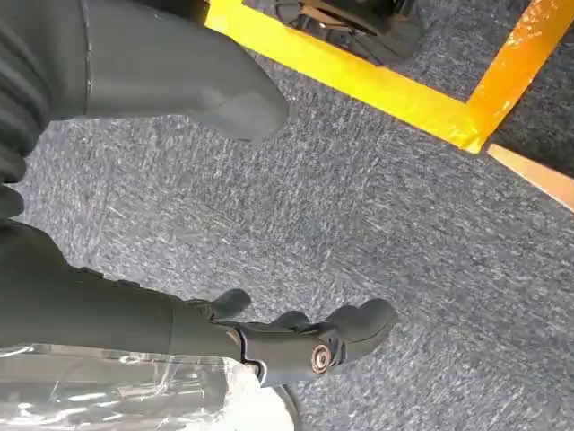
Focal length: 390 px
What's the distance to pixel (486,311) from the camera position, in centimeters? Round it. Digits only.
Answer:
67
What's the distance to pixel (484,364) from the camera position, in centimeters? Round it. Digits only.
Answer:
69
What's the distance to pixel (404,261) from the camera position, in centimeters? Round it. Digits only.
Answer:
70
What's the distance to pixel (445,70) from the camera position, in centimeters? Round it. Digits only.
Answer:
60
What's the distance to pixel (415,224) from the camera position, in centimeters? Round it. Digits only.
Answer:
68
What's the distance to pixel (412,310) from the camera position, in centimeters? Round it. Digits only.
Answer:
72
